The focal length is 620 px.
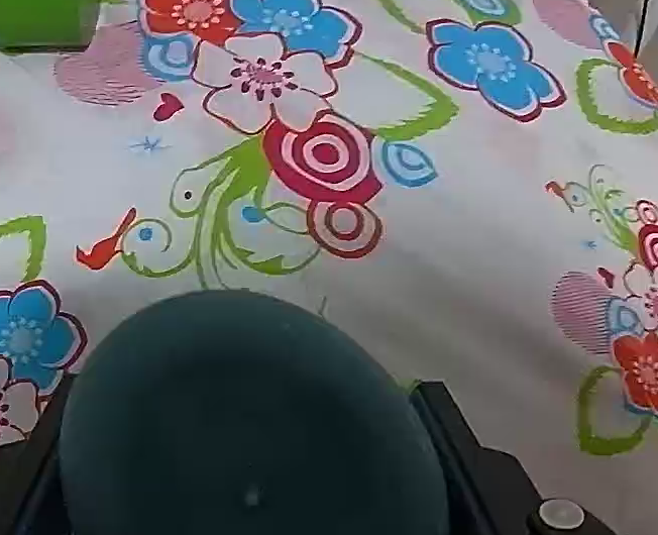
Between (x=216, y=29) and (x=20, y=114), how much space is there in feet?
0.367

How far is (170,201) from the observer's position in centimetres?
23.8

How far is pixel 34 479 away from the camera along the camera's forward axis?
0.083 m

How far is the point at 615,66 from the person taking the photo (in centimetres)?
35.2

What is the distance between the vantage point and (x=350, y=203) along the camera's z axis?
25.2 centimetres

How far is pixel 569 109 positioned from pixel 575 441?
186mm

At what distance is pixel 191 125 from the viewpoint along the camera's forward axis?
0.261 m

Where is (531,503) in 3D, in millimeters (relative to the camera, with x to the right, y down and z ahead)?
(31, 36, 86)

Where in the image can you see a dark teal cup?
(254, 492)

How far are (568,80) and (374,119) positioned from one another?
0.135 m

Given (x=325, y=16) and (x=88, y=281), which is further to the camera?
(x=325, y=16)

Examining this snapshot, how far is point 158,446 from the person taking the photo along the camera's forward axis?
3.25 inches

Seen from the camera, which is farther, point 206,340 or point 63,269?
point 63,269

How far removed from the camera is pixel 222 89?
0.914ft

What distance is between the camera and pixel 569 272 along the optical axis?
25.3 centimetres

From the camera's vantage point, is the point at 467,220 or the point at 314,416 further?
the point at 467,220

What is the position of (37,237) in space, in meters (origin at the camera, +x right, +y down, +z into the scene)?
(-0.111, -0.010, 0.219)

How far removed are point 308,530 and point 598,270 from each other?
0.714ft
